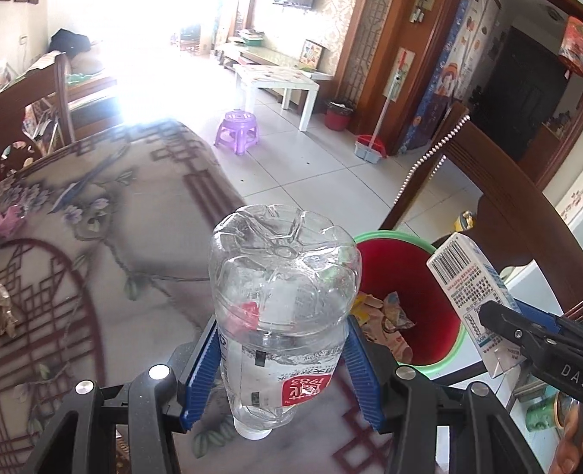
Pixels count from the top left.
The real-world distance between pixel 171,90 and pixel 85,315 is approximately 2.994 m.
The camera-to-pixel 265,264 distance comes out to 0.095 m.
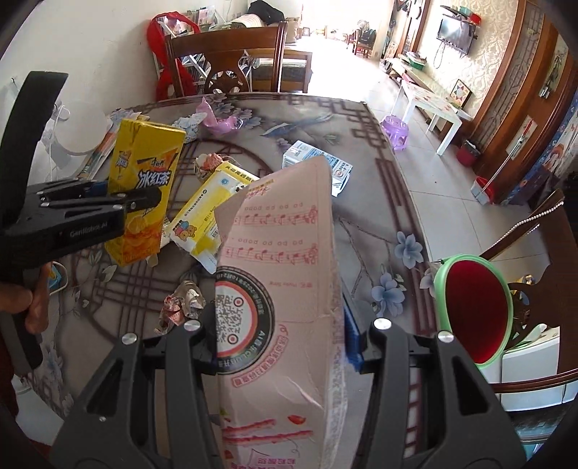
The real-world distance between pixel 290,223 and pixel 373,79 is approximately 3.582 m.
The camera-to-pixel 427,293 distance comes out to 0.280 m.
